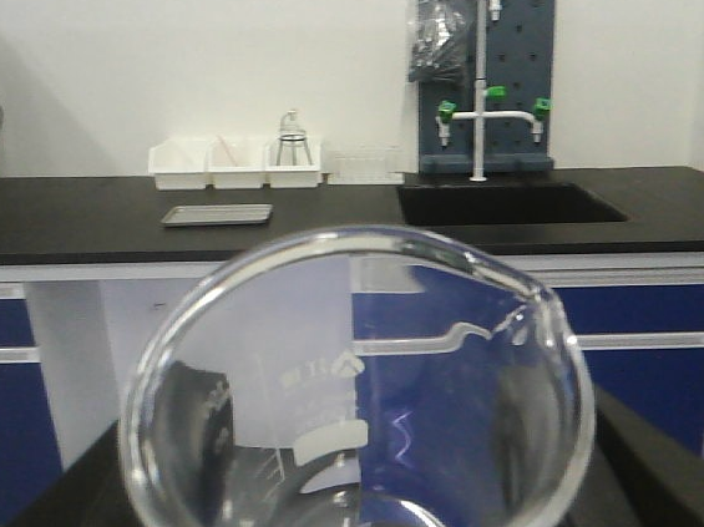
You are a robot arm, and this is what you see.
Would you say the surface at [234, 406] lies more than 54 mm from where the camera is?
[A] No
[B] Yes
B

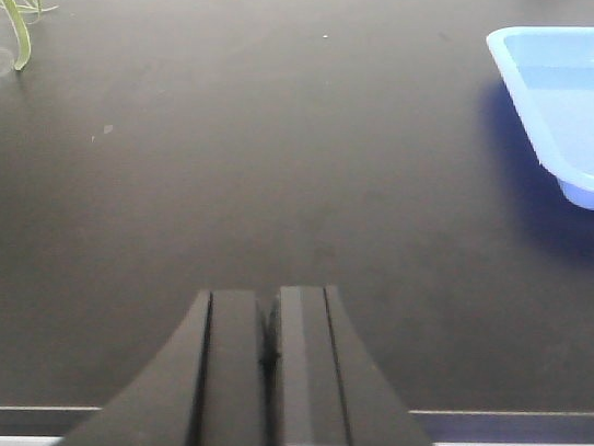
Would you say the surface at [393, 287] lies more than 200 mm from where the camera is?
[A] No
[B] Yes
B

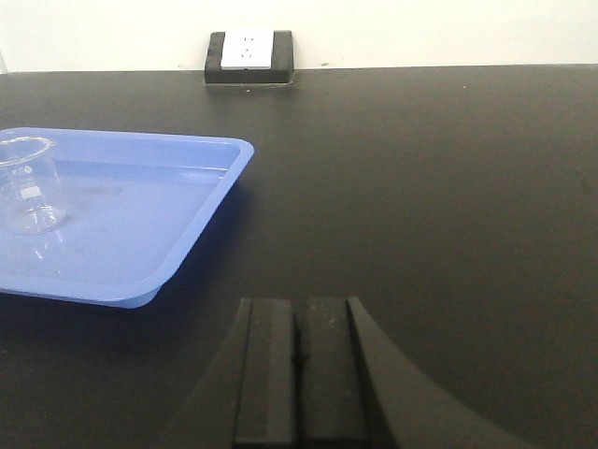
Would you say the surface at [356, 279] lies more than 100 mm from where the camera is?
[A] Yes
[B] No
A

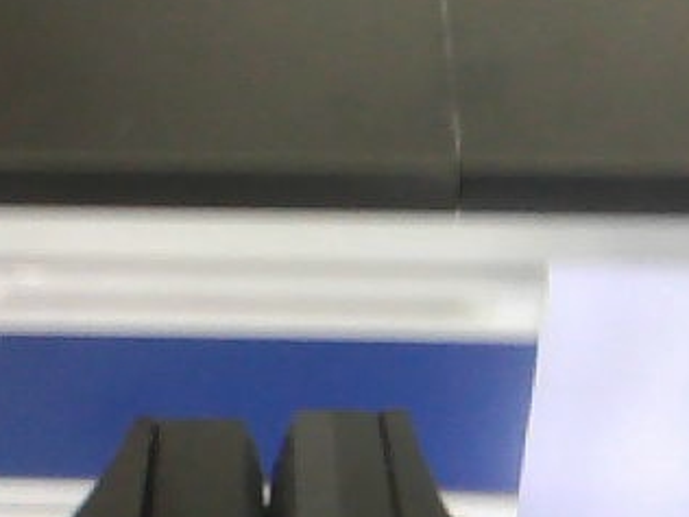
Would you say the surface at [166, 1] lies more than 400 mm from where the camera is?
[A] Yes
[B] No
A

